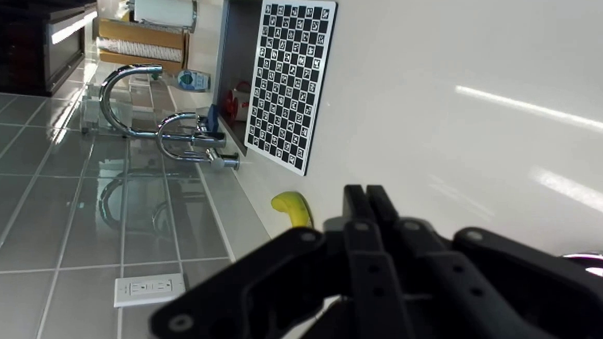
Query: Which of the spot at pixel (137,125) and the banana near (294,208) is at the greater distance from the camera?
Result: spot at pixel (137,125)
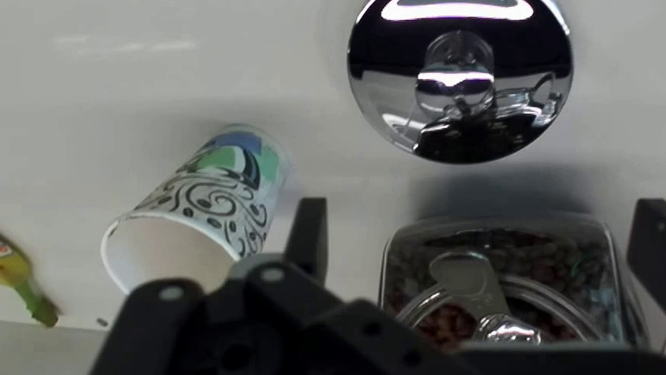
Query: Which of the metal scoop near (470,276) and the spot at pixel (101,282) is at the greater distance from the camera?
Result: spot at pixel (101,282)
